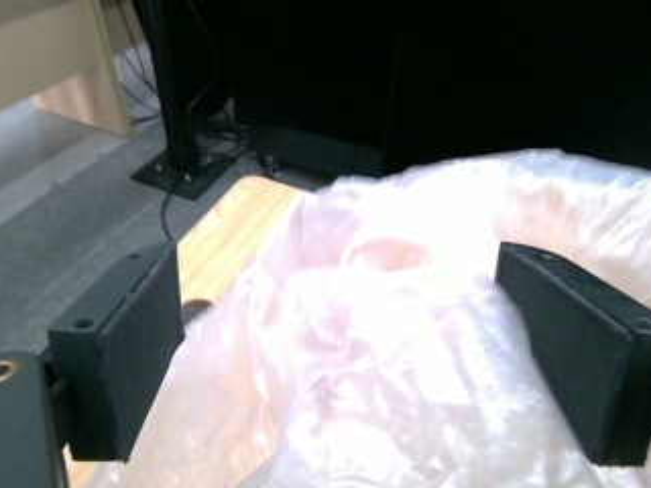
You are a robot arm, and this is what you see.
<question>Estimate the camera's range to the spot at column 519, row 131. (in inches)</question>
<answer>47.5</answer>
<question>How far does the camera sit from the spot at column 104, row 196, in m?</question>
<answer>1.575</answer>
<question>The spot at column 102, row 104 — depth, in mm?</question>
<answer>1809</answer>
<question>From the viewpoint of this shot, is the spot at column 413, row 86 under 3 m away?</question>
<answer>yes</answer>
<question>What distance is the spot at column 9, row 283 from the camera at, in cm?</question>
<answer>126.2</answer>
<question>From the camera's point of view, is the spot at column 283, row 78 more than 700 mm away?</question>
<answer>yes</answer>
